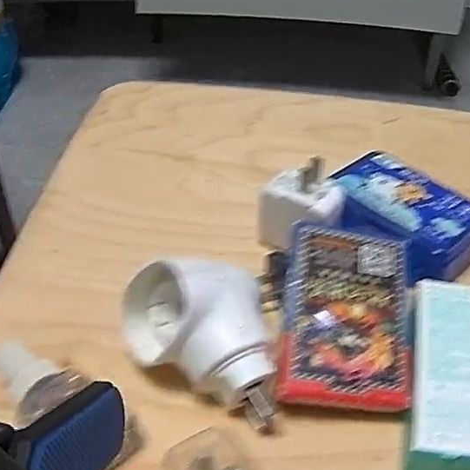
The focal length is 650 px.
Q: Going to the white plug adapter after the red card pack, would the gripper head right or left?
A: left
Q: A vertical line sweeps across the photo from left to right. Which does it reach last, the red card pack or the white plug adapter?
A: the red card pack
